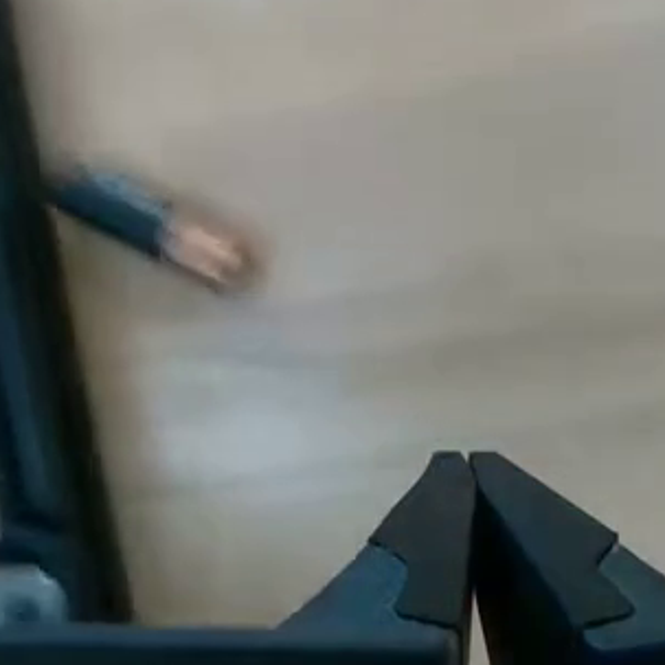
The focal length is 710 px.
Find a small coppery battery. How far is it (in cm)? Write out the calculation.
Position in the image: (172, 229)
Endpoints: (63, 176), (253, 271)
Span in the image = sqrt((253 - 63)^2 + (271 - 176)^2) = 212 px
True span: about 5.4 cm
Depth = focal length * true span / span in the image = 710 * 5.4 / 212 = 18.1 cm
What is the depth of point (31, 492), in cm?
16.9
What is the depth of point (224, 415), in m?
0.178
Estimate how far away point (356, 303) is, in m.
0.169
